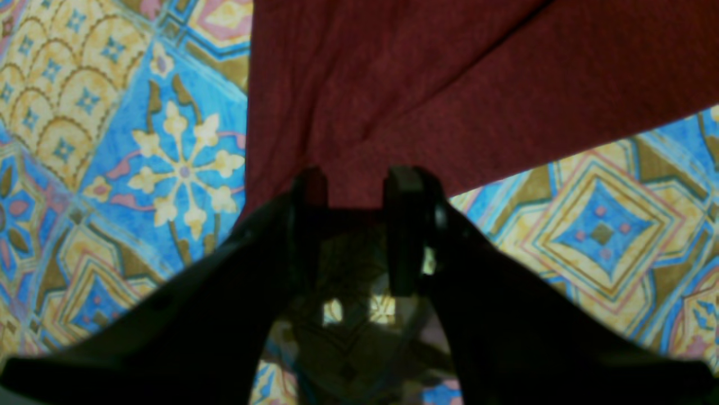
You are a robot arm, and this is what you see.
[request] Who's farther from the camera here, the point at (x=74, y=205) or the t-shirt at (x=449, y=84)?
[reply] The point at (x=74, y=205).
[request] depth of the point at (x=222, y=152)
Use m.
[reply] About 0.145m.
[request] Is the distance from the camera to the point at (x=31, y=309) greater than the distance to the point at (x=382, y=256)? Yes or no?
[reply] Yes.
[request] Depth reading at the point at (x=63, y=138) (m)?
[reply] About 0.153m.
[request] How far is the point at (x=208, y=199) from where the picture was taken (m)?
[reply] About 0.147m.
